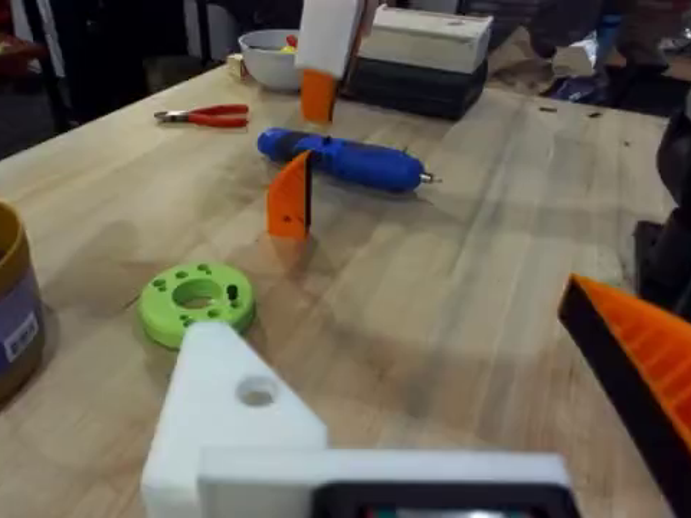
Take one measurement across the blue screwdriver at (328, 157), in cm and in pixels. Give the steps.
True span ≈ 21.6 cm
Endpoints: (258, 143), (433, 178)
Span in the image = sqrt((433 - 258)^2 + (178 - 143)^2) = 178 px
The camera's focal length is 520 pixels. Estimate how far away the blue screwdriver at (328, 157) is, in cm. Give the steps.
Depth = focal length * true span / span in the image = 520 * 21.6 / 178 = 63.1 cm
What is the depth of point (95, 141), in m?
0.686
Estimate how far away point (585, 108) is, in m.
0.857
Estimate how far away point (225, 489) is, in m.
0.101
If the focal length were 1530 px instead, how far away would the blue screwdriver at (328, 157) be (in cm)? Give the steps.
Depth = focal length * true span / span in the image = 1530 * 21.6 / 178 = 185.7 cm
